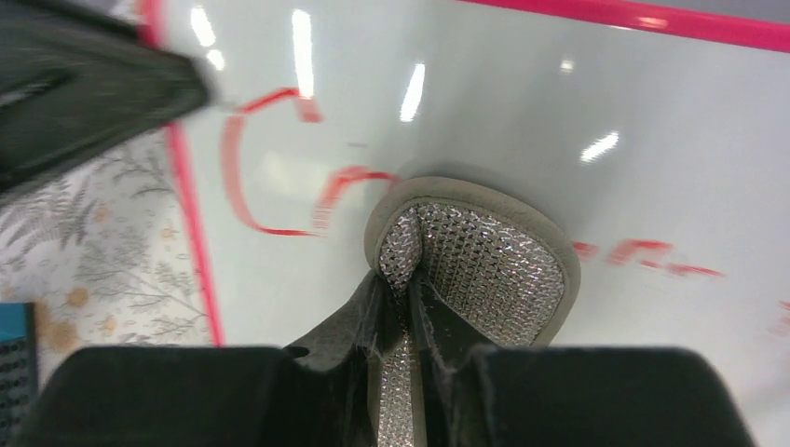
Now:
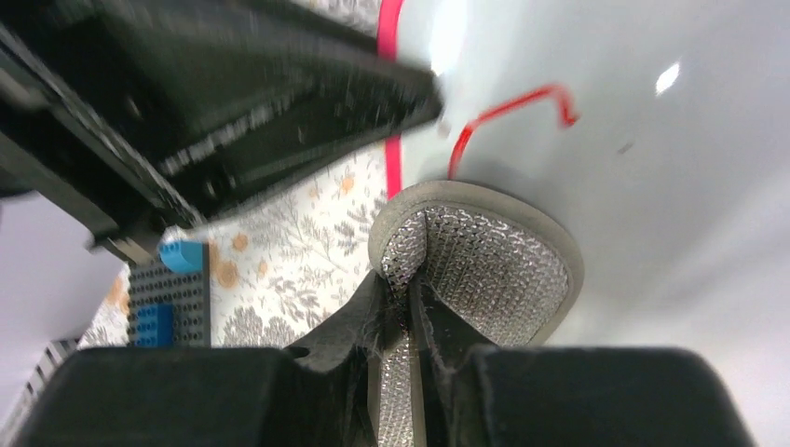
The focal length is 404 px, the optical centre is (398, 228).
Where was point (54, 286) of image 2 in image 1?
out of view
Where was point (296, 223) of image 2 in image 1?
[149, 268]
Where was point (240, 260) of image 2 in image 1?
[80, 318]
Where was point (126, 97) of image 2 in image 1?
out of view
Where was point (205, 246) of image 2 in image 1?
[28, 306]
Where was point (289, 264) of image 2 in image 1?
[142, 317]
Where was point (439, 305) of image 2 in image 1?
on the gripper
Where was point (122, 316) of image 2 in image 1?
out of view
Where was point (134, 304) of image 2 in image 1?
out of view
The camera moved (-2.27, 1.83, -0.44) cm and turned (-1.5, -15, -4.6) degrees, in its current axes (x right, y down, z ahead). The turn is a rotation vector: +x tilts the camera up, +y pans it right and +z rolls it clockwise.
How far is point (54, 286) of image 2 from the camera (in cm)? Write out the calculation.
In image 1: out of view, so can't triangulate
Depth by eye: about 52.5 cm
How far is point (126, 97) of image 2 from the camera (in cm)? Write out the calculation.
In image 1: out of view, so can't triangulate
Depth by eye: about 10.5 cm
